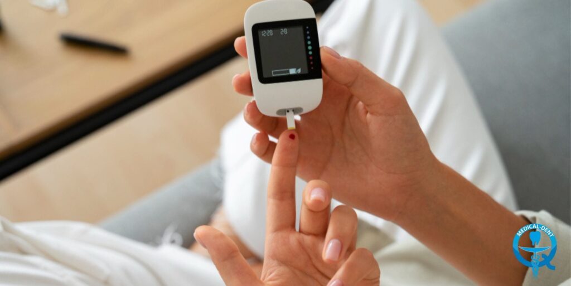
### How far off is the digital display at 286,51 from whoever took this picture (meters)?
0.573

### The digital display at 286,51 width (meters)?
0.046

